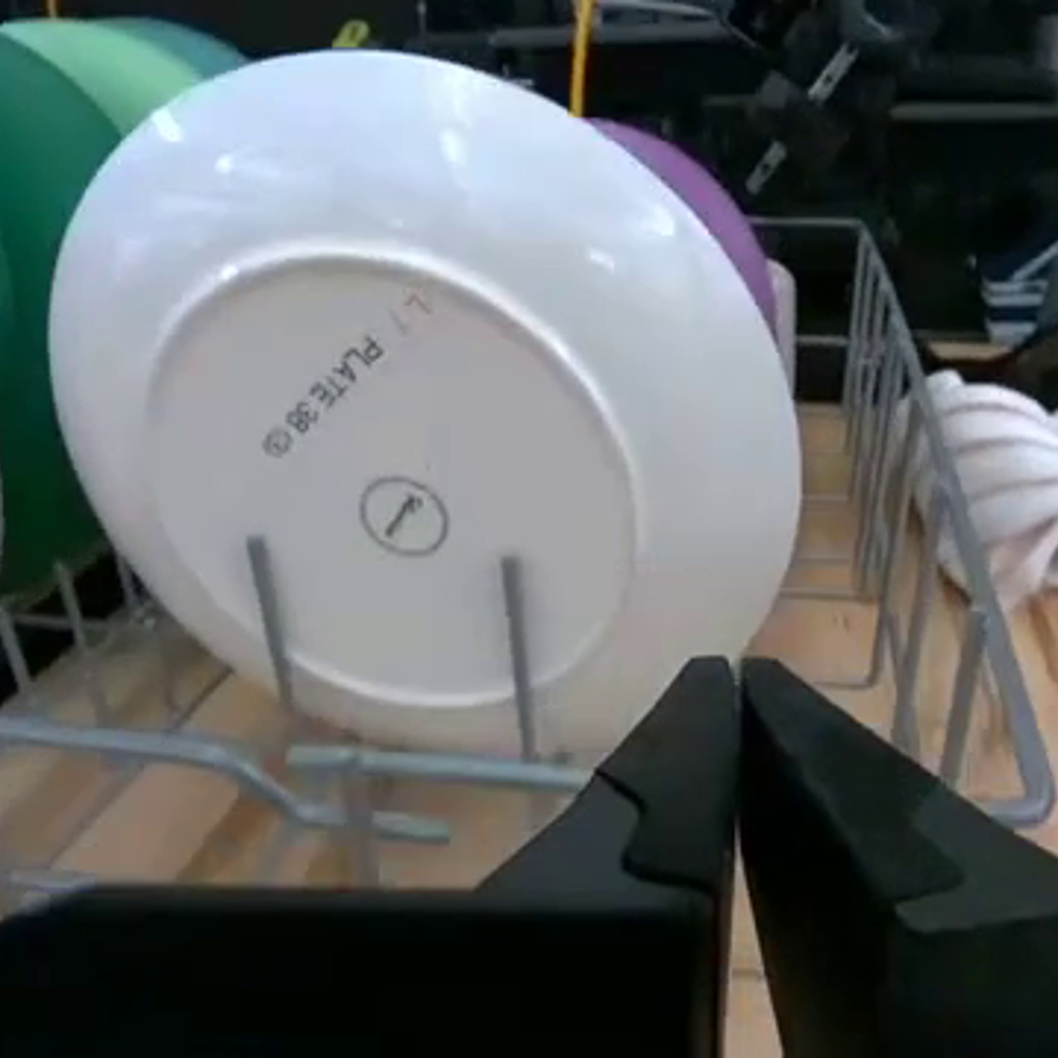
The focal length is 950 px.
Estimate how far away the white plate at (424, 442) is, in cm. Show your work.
Real size ≈ 22.9 cm
Edges: (50, 360), (798, 443)
Size in pixels = √((798 - 50)² + (443 - 360)²) = 753 px
Depth = focal length × real size / size in pixels = 950 × 22.9 / 753 = 28.9 cm
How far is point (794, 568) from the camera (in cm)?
50.1
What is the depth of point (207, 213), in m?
0.24
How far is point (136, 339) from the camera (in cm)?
27.1
